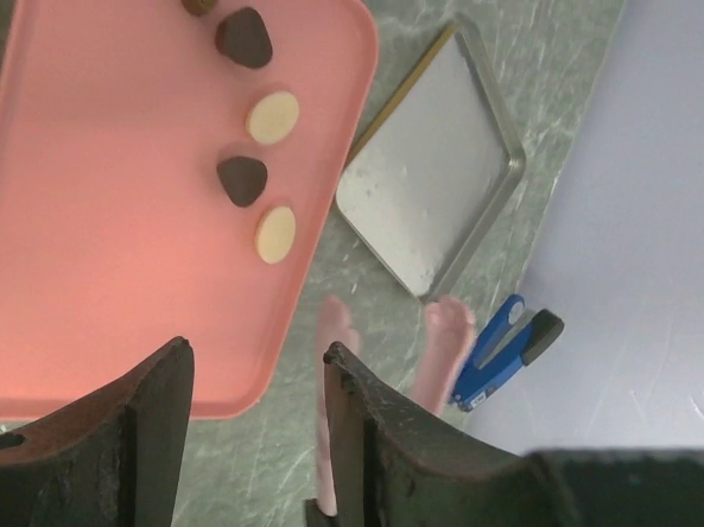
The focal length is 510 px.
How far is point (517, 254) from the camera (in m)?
0.573
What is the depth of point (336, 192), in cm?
38.0
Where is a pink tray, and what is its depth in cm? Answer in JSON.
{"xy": [114, 266], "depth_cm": 31.1}
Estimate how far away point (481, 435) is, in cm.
67.1
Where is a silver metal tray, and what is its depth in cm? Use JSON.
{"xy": [436, 169], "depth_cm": 44.5}
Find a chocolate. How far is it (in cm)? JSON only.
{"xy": [243, 44], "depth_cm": 29.6}
